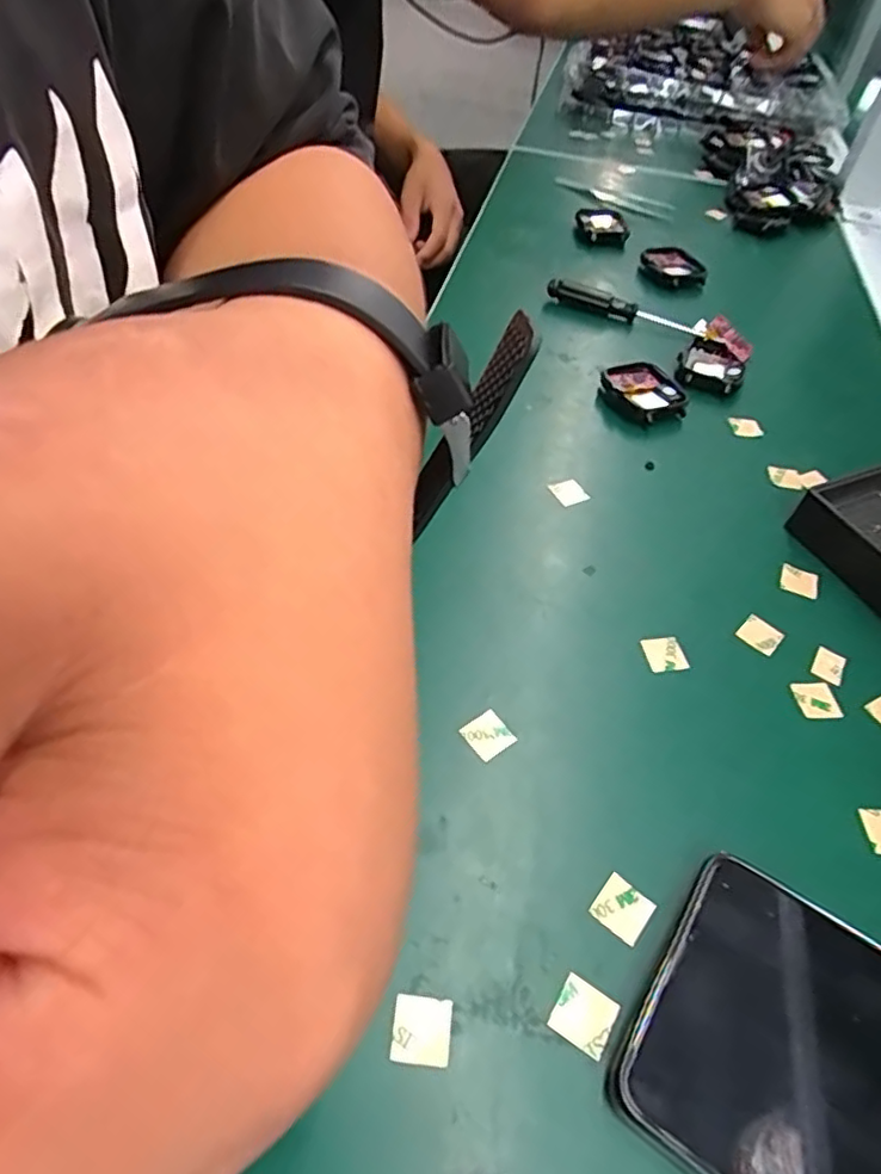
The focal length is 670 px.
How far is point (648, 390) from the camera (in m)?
0.373
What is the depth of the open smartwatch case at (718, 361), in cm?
40.1
